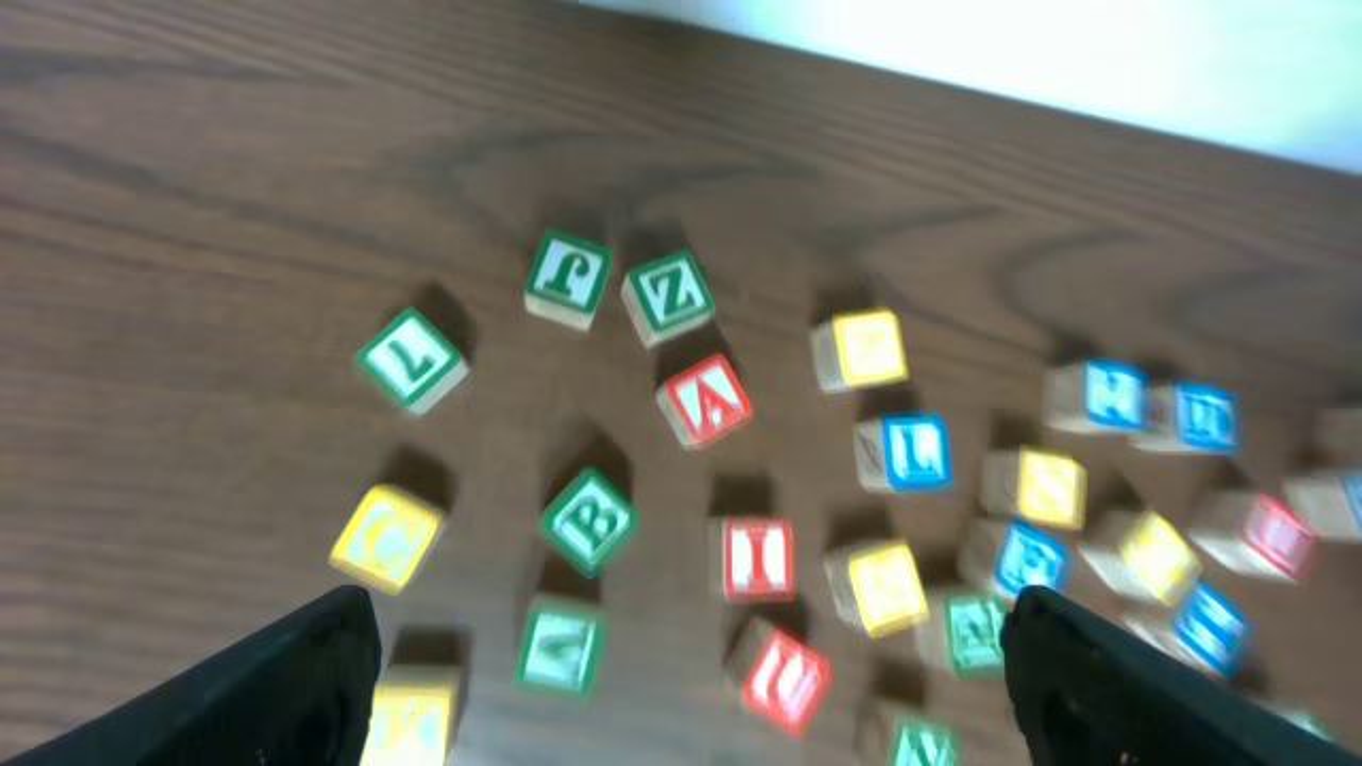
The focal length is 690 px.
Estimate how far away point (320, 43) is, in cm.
31.1
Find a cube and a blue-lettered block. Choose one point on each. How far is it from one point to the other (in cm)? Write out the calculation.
Cube: at (858, 343), depth ≈ 30.8 cm
Blue-lettered block: at (901, 439), depth ≈ 30.6 cm
Offset across the image ≈ 4.6 cm
Depth offset = 30.8 - 30.6 = 0.2 cm
Distance = sqrt(offset across the image^2 + depth offset^2) = sqrt(4.6^2 + 0.2^2) = 4.6 cm
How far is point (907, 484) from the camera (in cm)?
30.4
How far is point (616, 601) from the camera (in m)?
0.303
